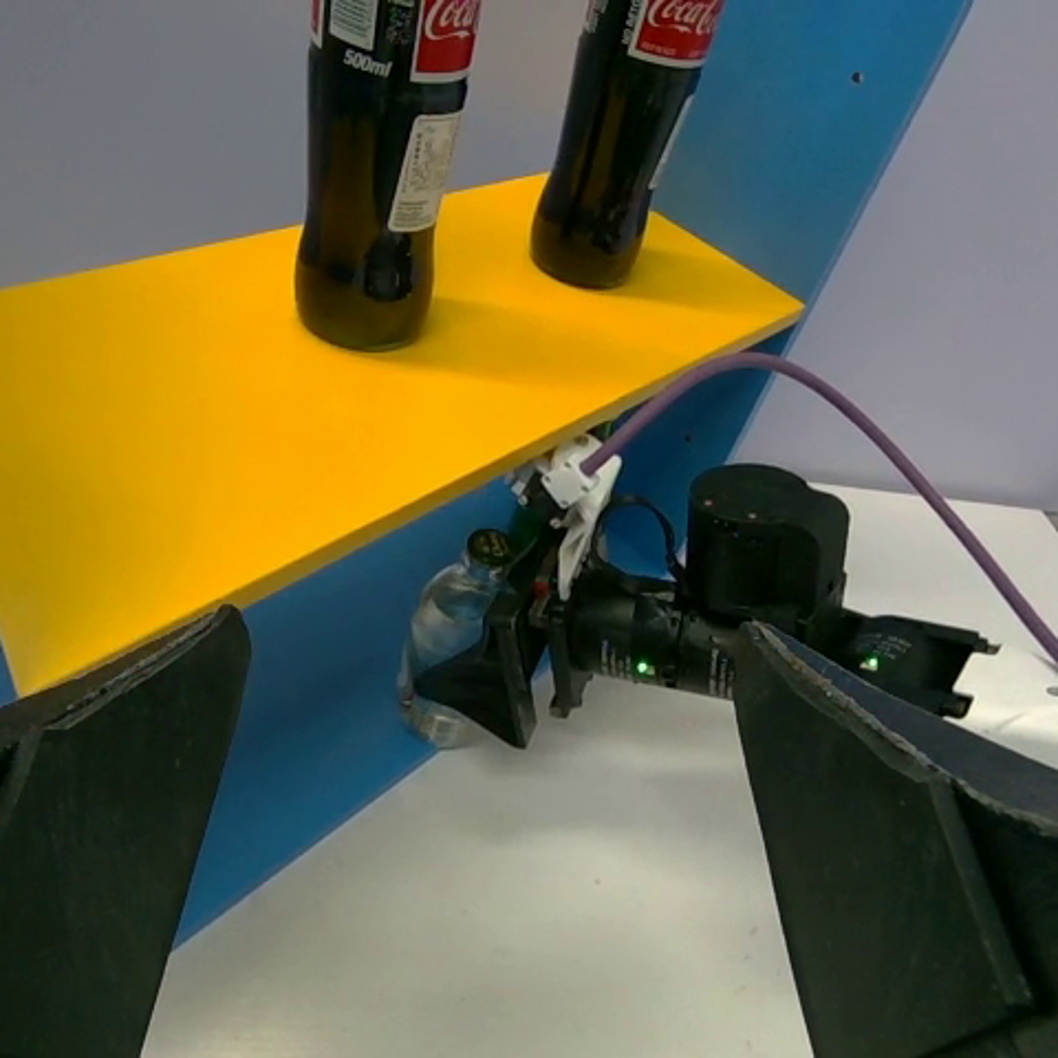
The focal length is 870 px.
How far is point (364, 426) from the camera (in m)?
0.37
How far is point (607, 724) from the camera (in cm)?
63.0
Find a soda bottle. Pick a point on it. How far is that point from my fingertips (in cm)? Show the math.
Where the fingertips would meet: at (487, 637), depth: about 14.9 cm
Soda bottle: at (389, 60), depth: about 31.6 cm
Forward = object depth - fingertip depth = 31.6 - 14.9 = 16.7 cm
Right of the fingertips: about -4.3 cm
Down from the fingertips: about -19.3 cm
Total distance = sqrt(forward^2 + right^2 + down^2) = sqrt(16.7^2 + (-4.3)^2 + (-19.3)^2) = 25.9 cm
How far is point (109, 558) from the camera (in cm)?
29.0
